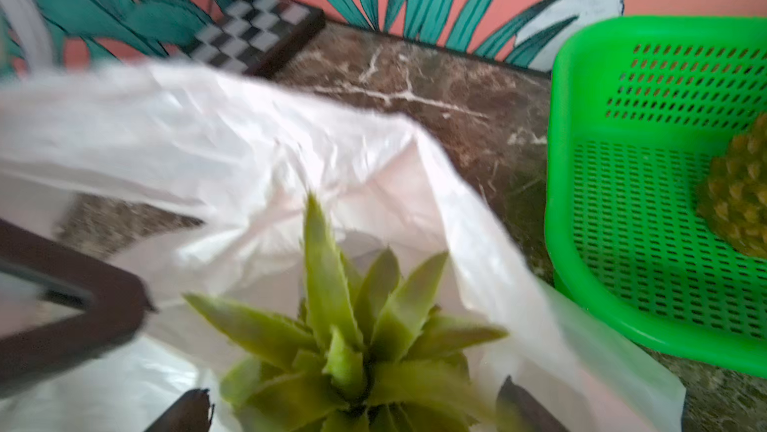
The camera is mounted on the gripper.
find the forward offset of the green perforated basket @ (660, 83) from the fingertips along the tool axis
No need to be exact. 0.27 m.
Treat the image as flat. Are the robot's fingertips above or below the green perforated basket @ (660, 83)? Below.
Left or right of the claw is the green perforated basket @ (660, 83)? Right.
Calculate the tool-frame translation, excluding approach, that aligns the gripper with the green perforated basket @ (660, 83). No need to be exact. Right: 0.29 m, up: 0.05 m.
